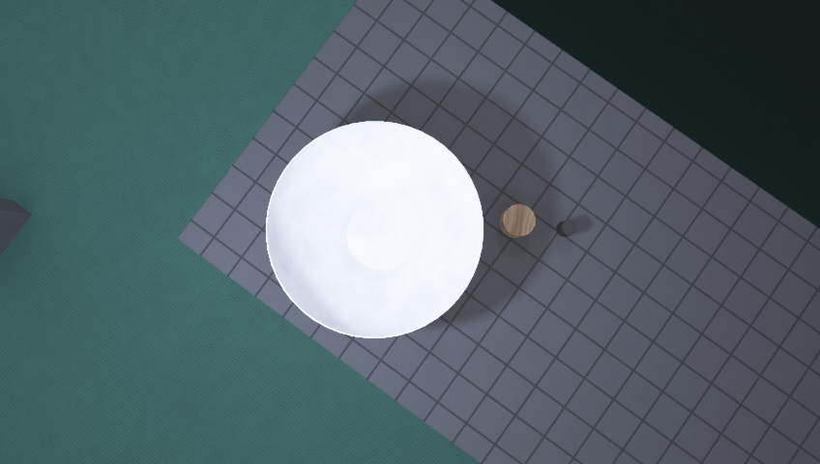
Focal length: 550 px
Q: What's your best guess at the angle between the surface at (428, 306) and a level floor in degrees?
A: 67
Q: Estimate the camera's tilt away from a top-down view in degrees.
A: 4
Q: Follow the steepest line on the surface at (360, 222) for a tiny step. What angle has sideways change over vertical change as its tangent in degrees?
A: 90
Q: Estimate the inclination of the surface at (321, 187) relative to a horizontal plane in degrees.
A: 57
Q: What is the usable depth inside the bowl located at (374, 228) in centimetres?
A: 13.4
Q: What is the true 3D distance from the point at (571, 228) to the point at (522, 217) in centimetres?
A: 6.7
